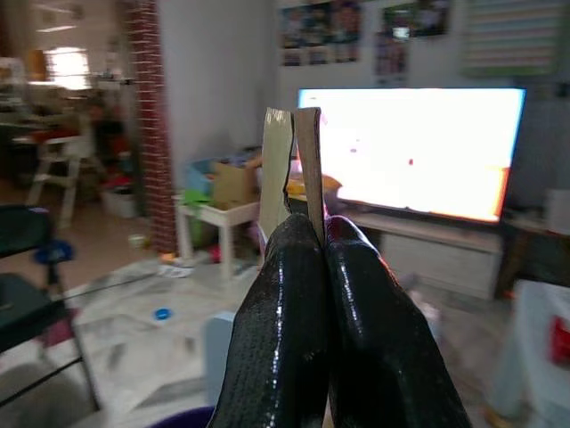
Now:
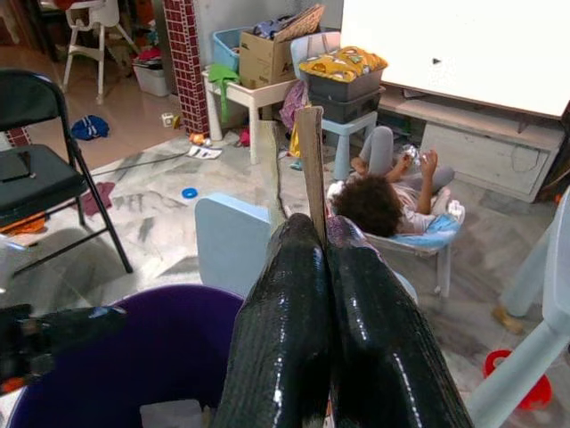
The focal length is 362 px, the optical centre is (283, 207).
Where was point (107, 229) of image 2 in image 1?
[78, 360]
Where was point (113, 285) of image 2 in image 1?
[78, 426]
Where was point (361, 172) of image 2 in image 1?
hidden
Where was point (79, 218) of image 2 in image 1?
[38, 352]
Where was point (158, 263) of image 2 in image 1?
[131, 395]
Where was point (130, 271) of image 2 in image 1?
[99, 408]
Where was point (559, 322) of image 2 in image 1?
[550, 413]
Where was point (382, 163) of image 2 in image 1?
hidden
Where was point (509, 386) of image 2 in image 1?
out of view
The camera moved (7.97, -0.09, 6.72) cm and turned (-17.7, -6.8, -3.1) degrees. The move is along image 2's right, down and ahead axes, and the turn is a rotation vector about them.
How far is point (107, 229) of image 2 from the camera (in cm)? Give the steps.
Same point in image 1: (78, 360)
Lens distortion: small
With the camera's turn undone = (78, 360) rotated by (17.7, 6.8, 3.1) degrees = (139, 227)
Disparity in x = 139 - 107 = 32 px
Pixels from centre = 139 - 283 = -144 px
Depth = (focal length × move right - pixels from centre × move ahead) / disparity = (362 × 7.97 - (-144) × 6.72) / 32 = (2885.14 - (-967.68)) / 32 = 3852.82 / 32 = 120.4 cm
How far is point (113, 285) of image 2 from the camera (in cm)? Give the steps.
Same point in image 1: (78, 426)
Lens distortion: small
With the camera's turn undone = (78, 426) rotated by (17.7, 6.8, 3.1) degrees = (144, 278)
Disparity in x = 144 - 113 = 31 px
Pixels from centre = 144 - 283 = -139 px
Depth = (focal length × move right - pixels from centre × move ahead) / disparity = (362 × 7.97 - (-139) × 6.72) / 31 = (2885.14 - (-934.08)) / 31 = 3819.22 / 31 = 123.2 cm
